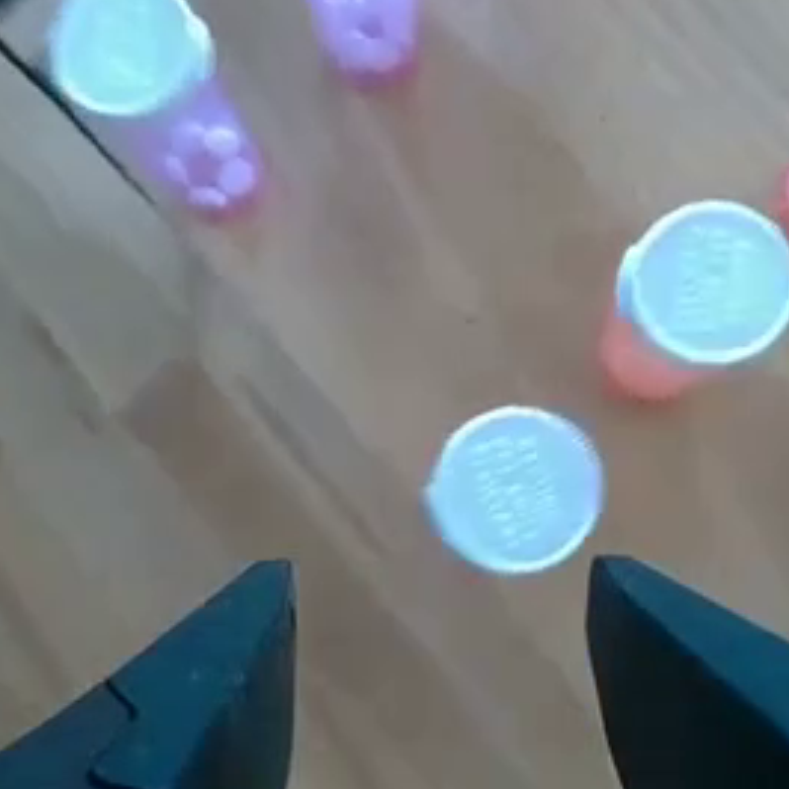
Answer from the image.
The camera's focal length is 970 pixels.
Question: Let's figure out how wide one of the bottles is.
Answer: Approx. 2.8 centimeters.

